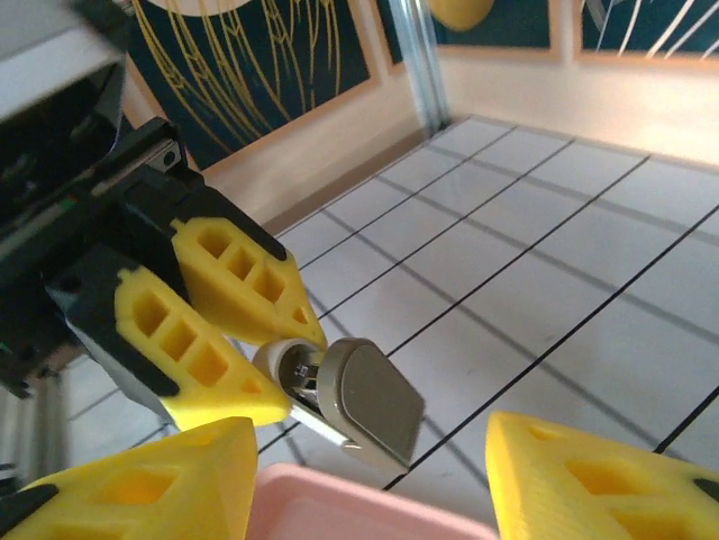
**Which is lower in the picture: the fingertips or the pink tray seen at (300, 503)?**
the pink tray seen at (300, 503)

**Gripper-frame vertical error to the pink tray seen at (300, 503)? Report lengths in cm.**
down 23.1 cm

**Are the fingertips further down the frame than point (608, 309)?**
yes

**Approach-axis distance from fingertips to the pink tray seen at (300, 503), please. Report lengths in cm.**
15.3 cm

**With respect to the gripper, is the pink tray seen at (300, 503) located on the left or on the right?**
left

